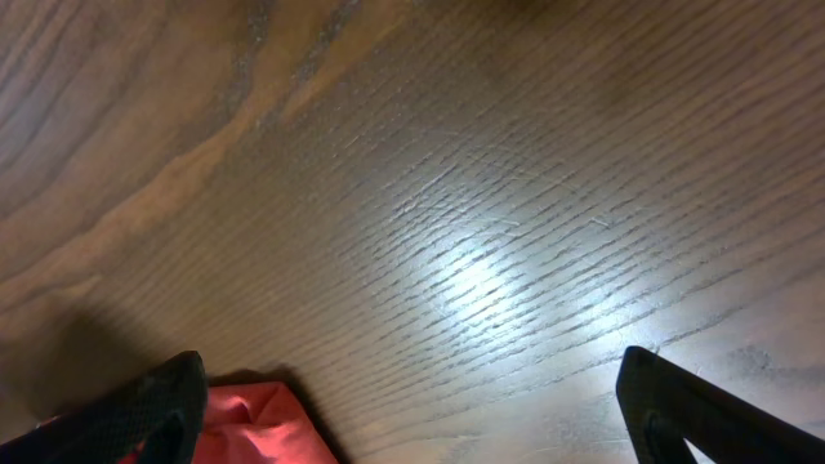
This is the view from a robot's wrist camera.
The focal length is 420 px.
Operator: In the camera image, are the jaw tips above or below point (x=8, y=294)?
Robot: below
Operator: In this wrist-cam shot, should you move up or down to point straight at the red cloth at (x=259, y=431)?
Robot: down
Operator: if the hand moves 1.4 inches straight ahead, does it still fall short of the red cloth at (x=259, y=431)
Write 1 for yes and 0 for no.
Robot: 1
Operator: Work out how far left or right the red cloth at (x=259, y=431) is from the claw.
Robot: left: 3.1 inches
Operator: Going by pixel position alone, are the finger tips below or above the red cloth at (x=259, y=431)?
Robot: above
